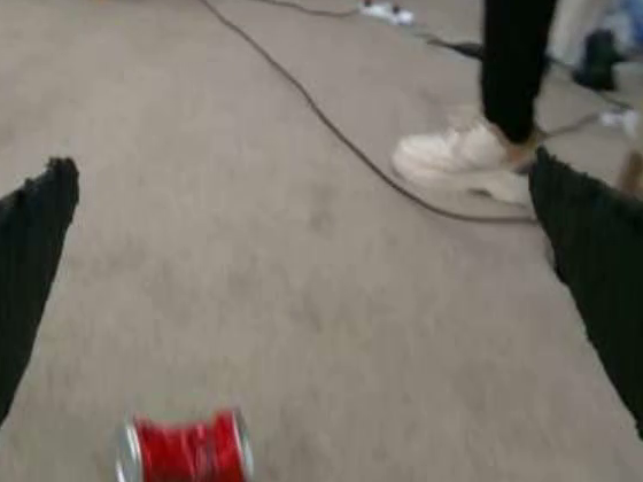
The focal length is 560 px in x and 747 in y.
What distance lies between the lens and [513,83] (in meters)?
0.981

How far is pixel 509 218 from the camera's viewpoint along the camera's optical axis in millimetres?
1057

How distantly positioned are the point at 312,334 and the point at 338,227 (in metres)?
0.244

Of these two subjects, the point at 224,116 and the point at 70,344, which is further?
the point at 224,116

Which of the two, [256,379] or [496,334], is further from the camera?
[496,334]

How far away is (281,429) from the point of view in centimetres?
58.1

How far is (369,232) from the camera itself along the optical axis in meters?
0.927

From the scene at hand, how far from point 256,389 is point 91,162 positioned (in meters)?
0.516

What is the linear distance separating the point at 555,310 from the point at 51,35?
132.6 centimetres

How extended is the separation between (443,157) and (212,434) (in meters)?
0.720

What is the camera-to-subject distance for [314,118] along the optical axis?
1.290m

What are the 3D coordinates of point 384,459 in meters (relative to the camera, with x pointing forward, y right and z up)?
(0.579, 0.060, -0.162)

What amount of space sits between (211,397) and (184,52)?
1097mm

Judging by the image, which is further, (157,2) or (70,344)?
(157,2)

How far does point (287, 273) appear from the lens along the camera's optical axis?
2.602 feet

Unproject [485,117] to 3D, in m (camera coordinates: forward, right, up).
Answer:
(1.061, 0.300, 0.173)

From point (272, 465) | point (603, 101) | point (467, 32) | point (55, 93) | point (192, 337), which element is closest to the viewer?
point (272, 465)

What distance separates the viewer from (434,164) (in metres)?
1.098

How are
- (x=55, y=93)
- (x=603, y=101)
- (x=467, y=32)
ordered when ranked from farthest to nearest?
(x=467, y=32)
(x=603, y=101)
(x=55, y=93)

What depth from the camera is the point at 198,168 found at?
992 millimetres

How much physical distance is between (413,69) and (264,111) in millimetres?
699

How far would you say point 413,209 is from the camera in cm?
102.3

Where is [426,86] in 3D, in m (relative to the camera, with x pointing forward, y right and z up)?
(1.654, 0.304, 0.340)
